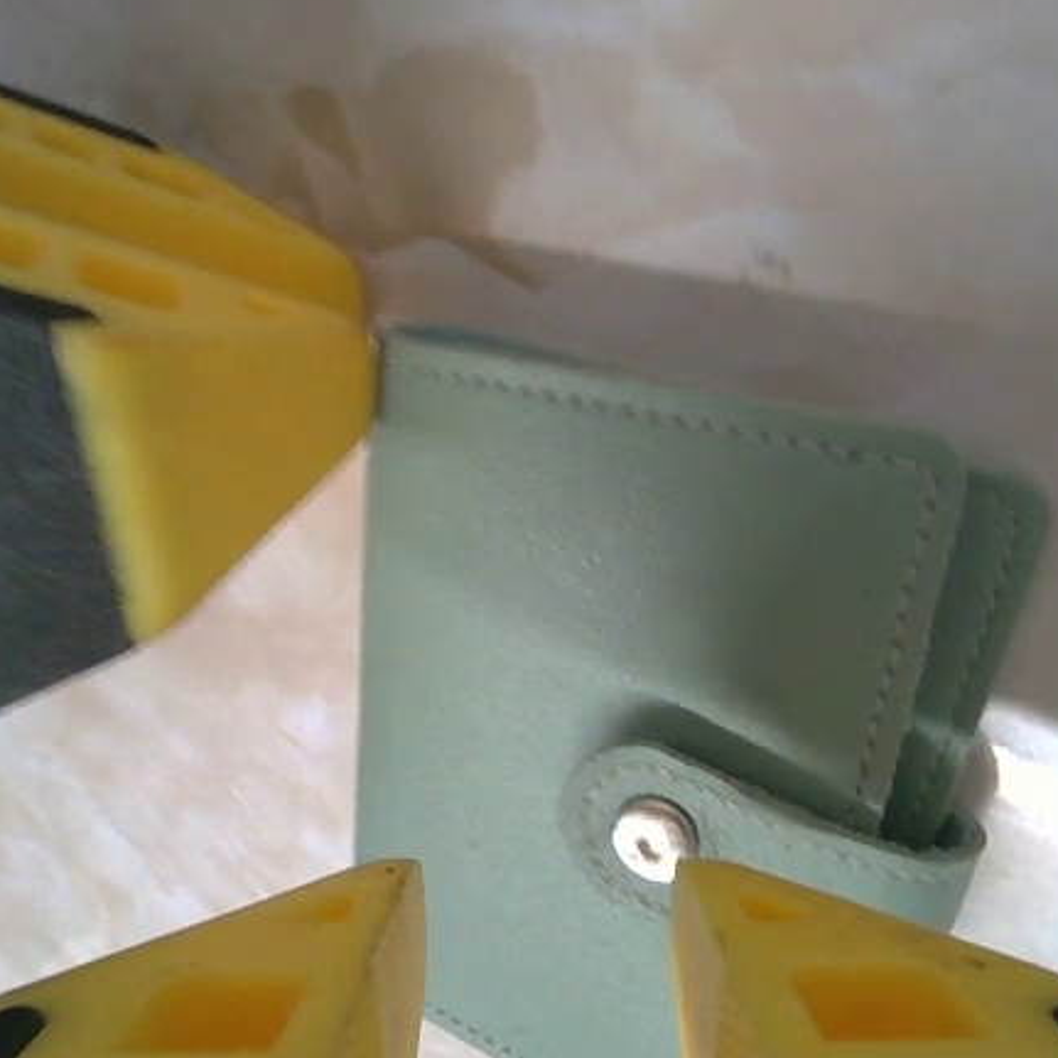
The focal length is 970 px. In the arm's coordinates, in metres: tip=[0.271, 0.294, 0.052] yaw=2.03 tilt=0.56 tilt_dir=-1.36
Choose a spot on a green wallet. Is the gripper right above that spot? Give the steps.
Green wallet: at (676, 622)
Where the gripper would land: (651, 789)
Offset right in the image ~ 0.000 m
Offset up in the image ~ 0.020 m
Image right, in the arm's axes = (cos(yaw), sin(yaw)) = (cos(2.03), sin(2.03)) = (-0.443, 0.896)
Image up, in the arm's axes = (-sin(yaw), cos(yaw)) = (-0.896, -0.443)
Move = offset right * image right + offset up * image up = 0.000 * (-0.443, 0.896) + 0.020 * (-0.896, -0.443) = (-0.018, -0.009) m
New position = tip + move = (0.271, 0.294) + (-0.018, -0.009) = (0.253, 0.285) m
Length of the move = sqrt((-0.018)**2 + (-0.009)**2) = 0.02012 m
Lined up (within 0.02 m)? 0.02012 >= 0.02, so no
